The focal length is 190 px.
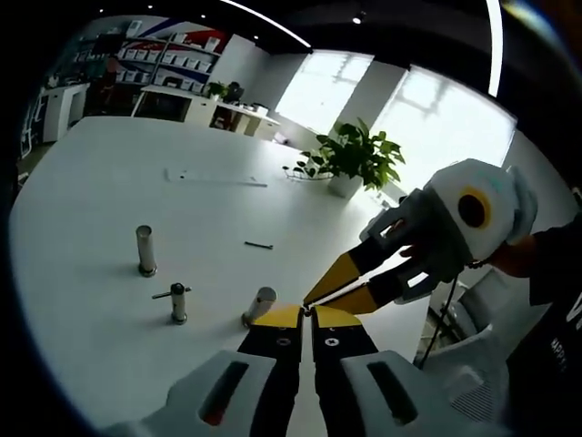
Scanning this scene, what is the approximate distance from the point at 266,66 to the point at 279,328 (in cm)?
598.1

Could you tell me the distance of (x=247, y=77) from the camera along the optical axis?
12.920ft

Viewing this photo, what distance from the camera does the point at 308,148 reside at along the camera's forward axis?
334.1 centimetres

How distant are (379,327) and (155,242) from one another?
395 millimetres

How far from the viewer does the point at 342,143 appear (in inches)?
30.76

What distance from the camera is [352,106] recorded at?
257.6 centimetres

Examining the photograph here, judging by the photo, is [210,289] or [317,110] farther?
[317,110]

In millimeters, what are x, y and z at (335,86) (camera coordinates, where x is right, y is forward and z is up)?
(604, 2920, 2539)

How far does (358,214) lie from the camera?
30.76 inches

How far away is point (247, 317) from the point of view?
196 mm

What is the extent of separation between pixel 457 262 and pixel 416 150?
2639mm

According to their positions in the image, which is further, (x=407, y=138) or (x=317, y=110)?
(x=317, y=110)

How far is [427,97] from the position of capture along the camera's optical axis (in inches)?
74.23

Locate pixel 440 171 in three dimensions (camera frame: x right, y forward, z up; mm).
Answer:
(98, 108, 36)

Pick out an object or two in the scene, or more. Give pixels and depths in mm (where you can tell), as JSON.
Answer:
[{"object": "fitted cotter pin", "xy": [165, 293]}, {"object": "loose cotter pin", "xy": [259, 244], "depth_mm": 337}, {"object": "potted plant", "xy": [355, 157], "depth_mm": 744}]

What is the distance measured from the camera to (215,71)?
3295mm

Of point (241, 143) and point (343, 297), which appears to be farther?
point (241, 143)

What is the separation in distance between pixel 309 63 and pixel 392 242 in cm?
473.4
